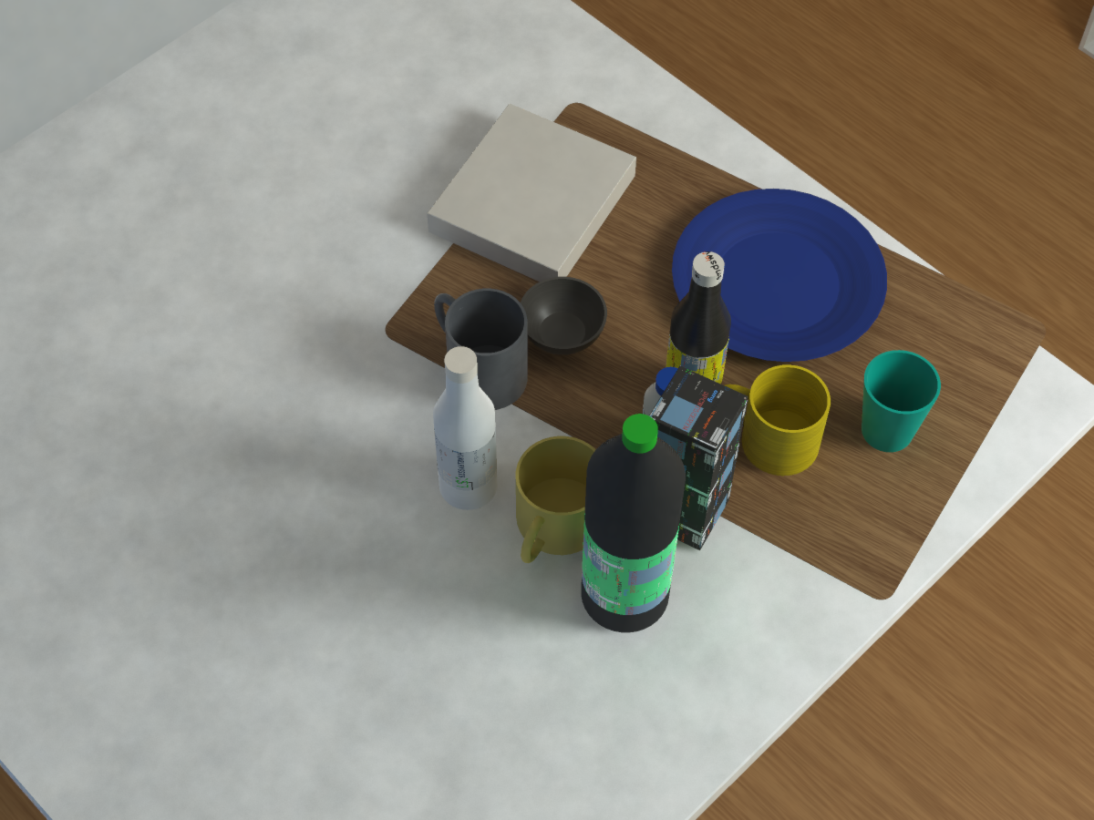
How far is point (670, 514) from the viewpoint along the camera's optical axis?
1620 millimetres

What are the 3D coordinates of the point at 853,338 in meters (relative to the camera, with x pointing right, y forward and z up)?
(0.329, 1.961, 0.077)

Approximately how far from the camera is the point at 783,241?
2.051m

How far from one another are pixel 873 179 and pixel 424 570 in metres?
1.719

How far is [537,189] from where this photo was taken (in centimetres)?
204.9

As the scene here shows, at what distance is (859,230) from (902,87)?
57.33 inches

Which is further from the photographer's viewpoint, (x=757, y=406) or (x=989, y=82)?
(x=989, y=82)

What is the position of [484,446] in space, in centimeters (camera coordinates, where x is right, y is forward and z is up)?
(-6.1, 178.0, -3.6)

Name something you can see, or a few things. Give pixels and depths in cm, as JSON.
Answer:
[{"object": "bottle", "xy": [465, 435], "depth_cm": 175.1}, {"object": "box", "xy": [702, 445], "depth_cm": 168.6}]

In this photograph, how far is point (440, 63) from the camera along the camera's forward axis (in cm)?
219.8

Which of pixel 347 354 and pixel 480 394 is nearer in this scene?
pixel 480 394

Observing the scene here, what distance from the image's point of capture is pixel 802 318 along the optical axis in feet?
6.546

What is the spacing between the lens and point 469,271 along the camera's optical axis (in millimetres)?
2031

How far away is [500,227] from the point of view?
2.021 metres

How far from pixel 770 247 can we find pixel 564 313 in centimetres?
24.9

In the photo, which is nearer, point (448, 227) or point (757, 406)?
point (757, 406)

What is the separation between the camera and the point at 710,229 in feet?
6.716

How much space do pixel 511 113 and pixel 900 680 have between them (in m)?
1.153
